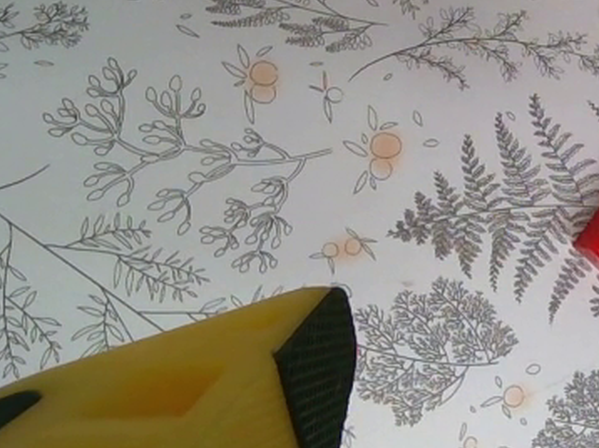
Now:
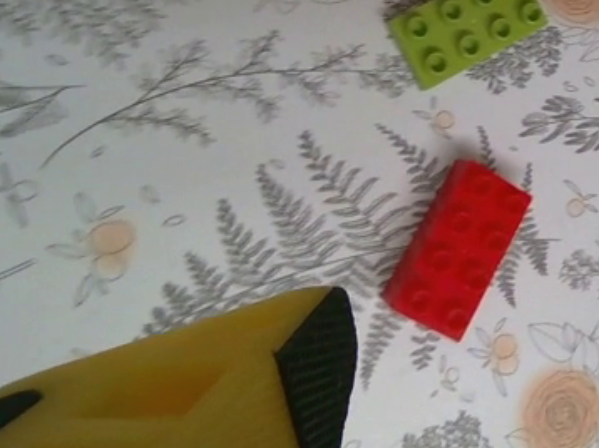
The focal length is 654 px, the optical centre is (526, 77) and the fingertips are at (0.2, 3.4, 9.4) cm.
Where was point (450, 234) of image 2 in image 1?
out of view
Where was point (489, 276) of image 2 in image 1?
out of view
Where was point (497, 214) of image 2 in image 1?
out of view
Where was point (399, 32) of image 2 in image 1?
out of view
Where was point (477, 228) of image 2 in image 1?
out of view
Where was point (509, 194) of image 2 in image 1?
out of view
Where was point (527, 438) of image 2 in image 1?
out of view
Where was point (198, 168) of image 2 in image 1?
[454, 105]
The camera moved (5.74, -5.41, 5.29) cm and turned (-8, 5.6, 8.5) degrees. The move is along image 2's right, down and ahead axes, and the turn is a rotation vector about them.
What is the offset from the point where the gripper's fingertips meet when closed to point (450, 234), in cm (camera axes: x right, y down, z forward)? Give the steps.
In image 1: out of view, so can't triangulate
Depth by eye ≈ 25.0 cm
Right of the camera = (x − centre x) × depth ÷ focal length = (450 − 526) × 25.0 ÷ 654 = -2.9 cm
Down from the camera = (y − centre y) × depth ÷ focal length = (234 − 77) × 25.0 ÷ 654 = 6.0 cm
From the fingertips = (right, down, depth) − fingertips = (-2.9, 6.0, 25.0) − (0.2, 3.4, 9.4) = (-3.1, 2.6, 15.6) cm
Between the fingers? no
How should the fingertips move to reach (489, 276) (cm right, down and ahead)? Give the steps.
In image 1: out of view, so can't triangulate
Depth by eye ≈ 25.5 cm
Right of the camera = (x − centre x) × depth ÷ focal length = (489 − 526) × 25.5 ÷ 654 = -1.4 cm
Down from the camera = (y − centre y) × depth ÷ focal length = (276 − 77) × 25.5 ÷ 654 = 7.8 cm
From the fingertips = (right, down, depth) − fingertips = (-1.4, 7.8, 25.5) − (0.2, 3.4, 9.4) = (-1.6, 4.4, 16.1) cm
Between the fingers? no
